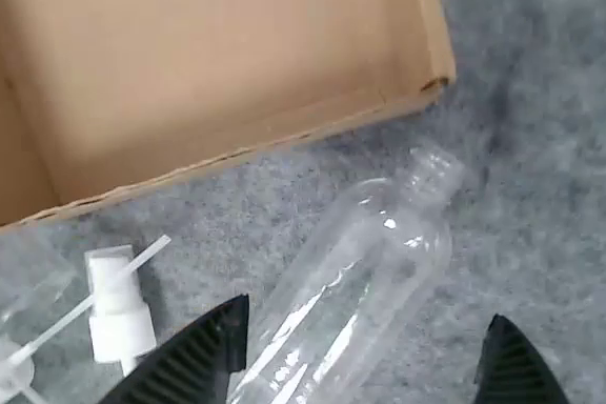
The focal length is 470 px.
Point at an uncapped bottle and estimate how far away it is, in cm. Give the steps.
Position in the image: (354, 288)
Edges: (289, 266), (394, 338)
Apparent span = sqrt((394 - 289)**2 + (338 - 266)**2) = 127 px
Physical span ~ 4.8 cm
Distance from the camera = focal length * physical span / apparent span = 470 * 4.8 / 127 = 17.8 cm
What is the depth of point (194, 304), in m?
0.192
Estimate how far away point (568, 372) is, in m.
0.169
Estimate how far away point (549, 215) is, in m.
0.161
